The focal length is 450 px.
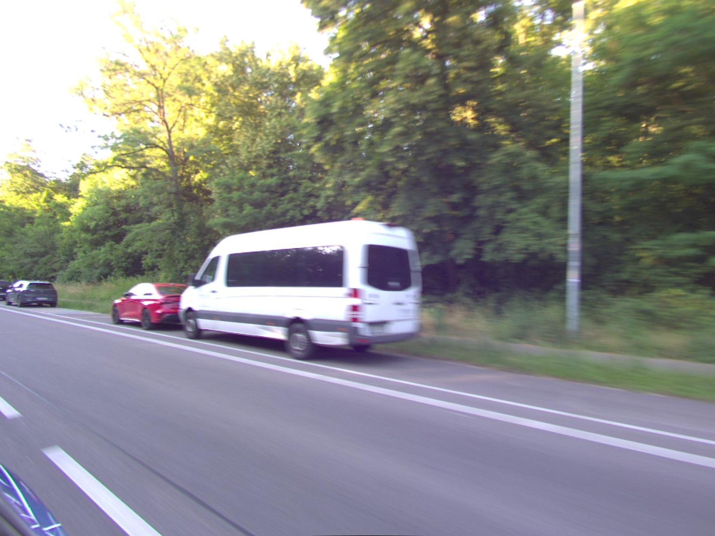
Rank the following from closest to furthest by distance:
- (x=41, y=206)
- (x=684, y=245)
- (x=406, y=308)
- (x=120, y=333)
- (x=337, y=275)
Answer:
(x=337, y=275), (x=406, y=308), (x=684, y=245), (x=120, y=333), (x=41, y=206)

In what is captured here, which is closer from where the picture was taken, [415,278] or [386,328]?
[386,328]

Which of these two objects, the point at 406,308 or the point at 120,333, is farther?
the point at 120,333

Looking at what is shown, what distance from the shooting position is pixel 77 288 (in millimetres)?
35749

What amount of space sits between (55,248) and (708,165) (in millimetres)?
56570

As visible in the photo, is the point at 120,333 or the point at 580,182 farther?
the point at 120,333

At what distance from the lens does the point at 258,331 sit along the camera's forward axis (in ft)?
31.1

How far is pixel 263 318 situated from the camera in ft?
30.9

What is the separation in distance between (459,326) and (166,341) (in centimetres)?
807

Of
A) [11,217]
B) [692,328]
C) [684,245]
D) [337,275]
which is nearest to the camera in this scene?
[337,275]

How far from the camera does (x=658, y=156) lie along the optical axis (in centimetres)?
1129

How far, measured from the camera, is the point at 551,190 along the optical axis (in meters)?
12.5

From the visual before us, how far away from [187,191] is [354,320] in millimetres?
34147

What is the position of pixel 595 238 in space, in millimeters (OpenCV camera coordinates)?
(6474, -775, 11962)

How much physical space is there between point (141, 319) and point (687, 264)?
52.8 ft

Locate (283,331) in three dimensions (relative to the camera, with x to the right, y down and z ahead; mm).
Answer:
(-1470, 1229, 8889)

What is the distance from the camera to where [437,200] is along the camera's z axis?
42.4 ft

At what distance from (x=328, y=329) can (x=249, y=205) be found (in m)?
17.6

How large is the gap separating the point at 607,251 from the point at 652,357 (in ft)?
15.0

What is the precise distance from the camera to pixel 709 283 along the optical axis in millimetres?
11640

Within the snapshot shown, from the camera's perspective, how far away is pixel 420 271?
9.00 meters

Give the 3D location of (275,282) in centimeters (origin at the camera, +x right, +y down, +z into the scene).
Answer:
(-167, 28, 921)

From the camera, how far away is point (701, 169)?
9.84 meters
